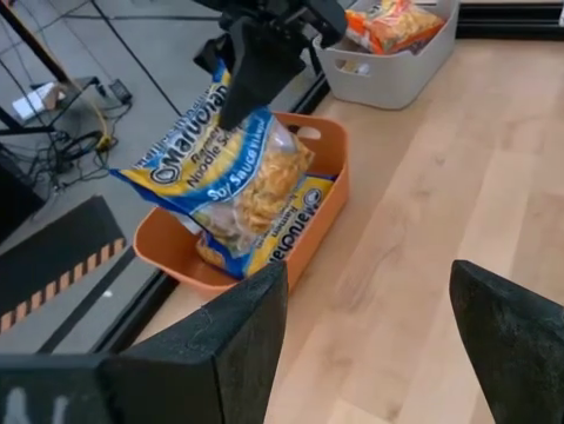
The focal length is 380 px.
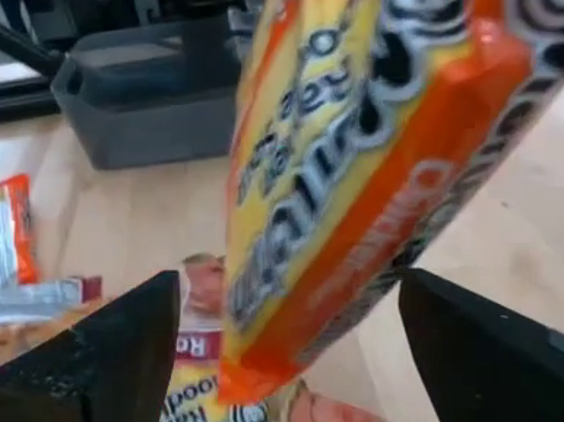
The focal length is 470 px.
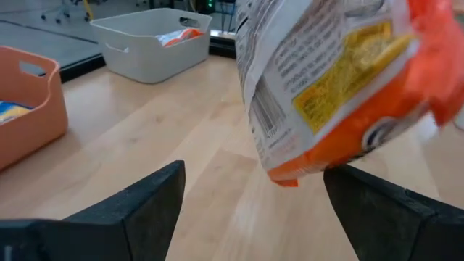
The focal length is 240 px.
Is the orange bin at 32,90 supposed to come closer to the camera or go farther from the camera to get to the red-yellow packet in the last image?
closer
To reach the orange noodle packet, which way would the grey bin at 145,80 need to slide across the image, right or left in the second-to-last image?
right
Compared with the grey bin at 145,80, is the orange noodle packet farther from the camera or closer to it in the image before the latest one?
closer
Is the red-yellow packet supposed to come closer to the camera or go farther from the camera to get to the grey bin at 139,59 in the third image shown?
farther
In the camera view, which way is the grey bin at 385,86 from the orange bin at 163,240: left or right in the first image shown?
right
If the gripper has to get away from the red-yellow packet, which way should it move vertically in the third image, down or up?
down
